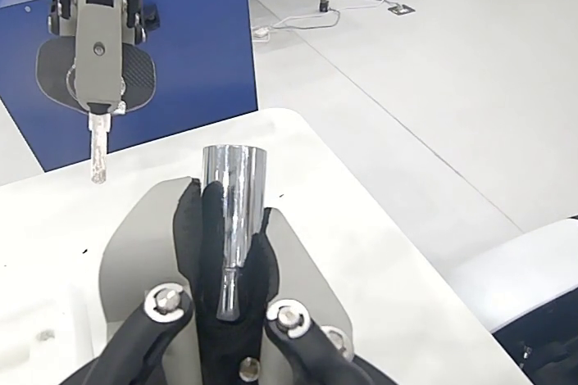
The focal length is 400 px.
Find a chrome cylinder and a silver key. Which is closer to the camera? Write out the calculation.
Chrome cylinder: at (239, 169), depth ≈ 11.3 cm
Silver key: at (97, 121), depth ≈ 19.7 cm
Comparison: 11.3 < 19.7
Closer to the camera: chrome cylinder
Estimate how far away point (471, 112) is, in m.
1.616
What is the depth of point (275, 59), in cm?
214.3
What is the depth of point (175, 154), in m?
0.606
